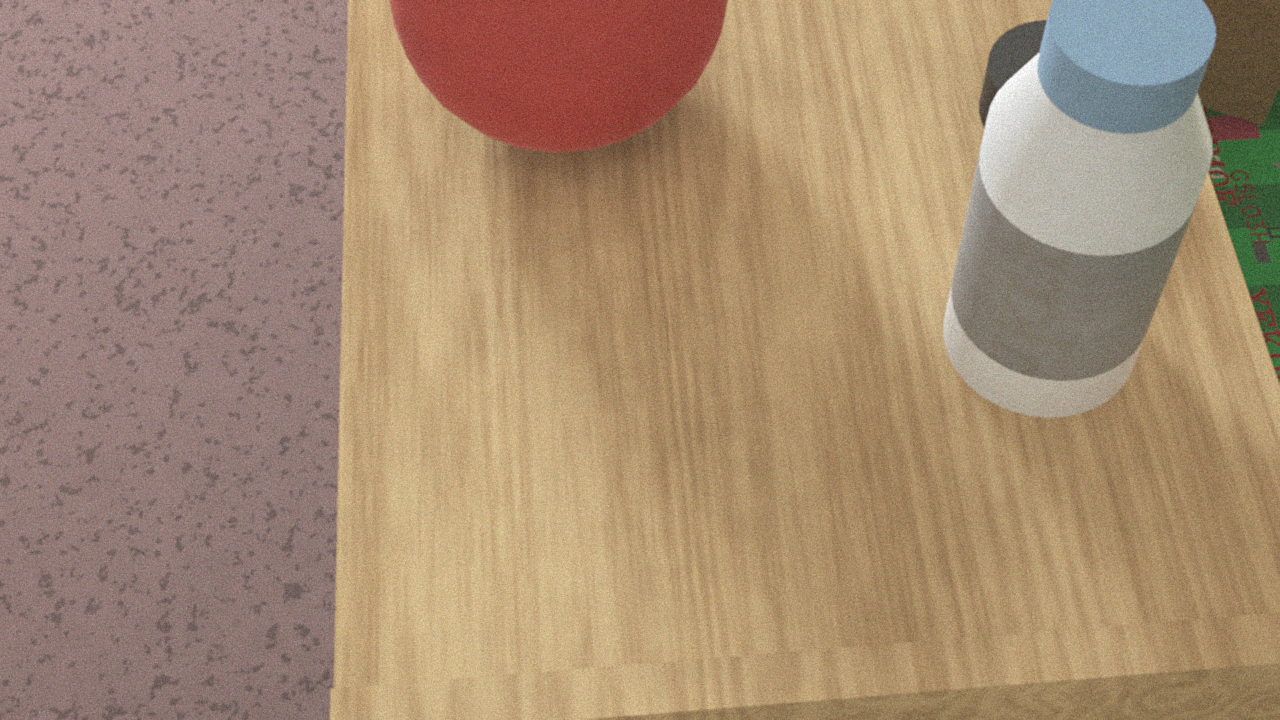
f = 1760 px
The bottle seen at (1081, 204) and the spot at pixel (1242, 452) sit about 9cm from each other.
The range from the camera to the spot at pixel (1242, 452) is 39cm.
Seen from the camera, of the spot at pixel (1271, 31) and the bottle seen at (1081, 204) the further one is the spot at pixel (1271, 31).
